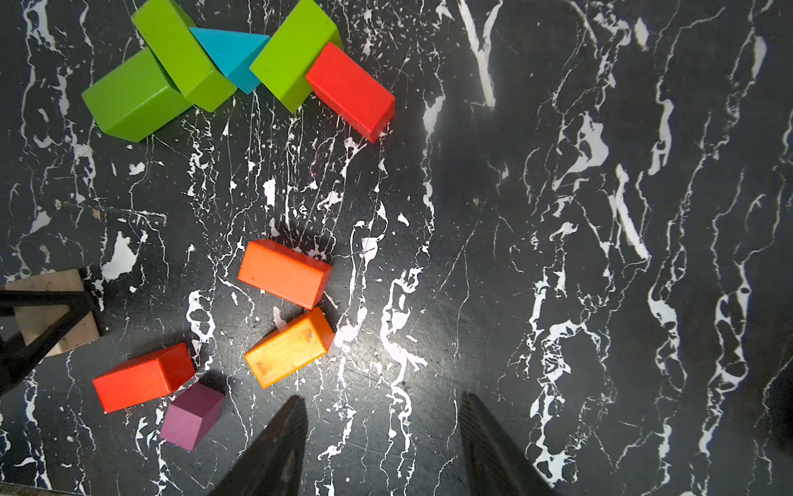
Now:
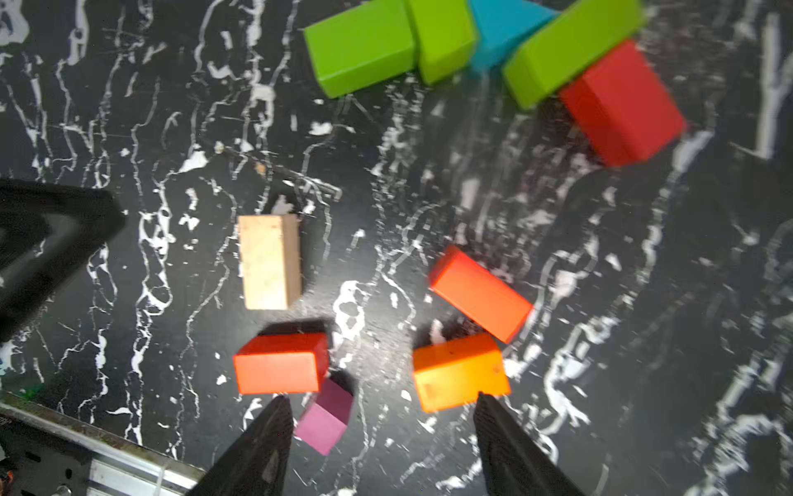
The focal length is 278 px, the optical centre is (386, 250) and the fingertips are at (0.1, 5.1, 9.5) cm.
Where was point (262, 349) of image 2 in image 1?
[117, 368]
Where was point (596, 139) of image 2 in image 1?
[350, 123]
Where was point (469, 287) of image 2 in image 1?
[268, 270]
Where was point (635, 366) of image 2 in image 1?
[450, 304]
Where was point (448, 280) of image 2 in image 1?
[249, 269]
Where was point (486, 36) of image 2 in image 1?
[219, 66]
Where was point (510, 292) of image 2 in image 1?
[301, 266]
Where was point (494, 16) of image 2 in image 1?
[223, 49]
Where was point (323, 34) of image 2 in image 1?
[95, 93]
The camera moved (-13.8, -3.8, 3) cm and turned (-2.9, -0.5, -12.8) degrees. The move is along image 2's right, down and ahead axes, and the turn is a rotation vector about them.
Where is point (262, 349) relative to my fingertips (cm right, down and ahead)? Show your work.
Match in image 1: (117, 368)
Lens distortion: small
With the camera's turn undone = (117, 368) rotated by (2.9, 0.5, 12.8) degrees = (108, 291)
Shift in x = 108 - 262 = -154 px
Pixels from centre = 108 - 386 = -278 px
Depth = (focal length * move right - pixels from centre * move ahead) / shift = (278 * (-13.8) - (-278) * 3) / (-154) = (-3836.4 - (-834)) / (-154) = -3002.4 / (-154) = 19.5 cm
Right of the camera: about -8.7 cm
Down from the camera: about 6.4 cm
From the fingertips = (right, down, depth) - fingertips = (-8.7, 6.4, 19.5) - (0.1, 5.1, 9.5) = (-8.8, 1.3, 10.0) cm
Is that point where the fingertips would close? no
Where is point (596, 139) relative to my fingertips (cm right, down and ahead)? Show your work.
Match in image 1: (350, 123)
Lens distortion: small
With the camera's turn undone = (350, 123) rotated by (2.9, 0.5, 12.8) degrees = (383, 101)
Shift in x = 383 - 596 = -213 px
Pixels from centre = 383 - 386 = -3 px
Depth = (focal length * move right - pixels from centre * move ahead) / shift = (278 * (-13.8) - (-3) * 3) / (-213) = (-3836.4 - (-9)) / (-213) = -3827.4 / (-213) = 18.0 cm
Right of the camera: about 13.7 cm
Down from the camera: about -6.7 cm
From the fingertips = (right, down, depth) - fingertips = (13.7, -6.7, 18.0) - (0.1, 5.1, 9.5) = (13.6, -11.8, 8.5) cm
Is that point where the fingertips would close? no
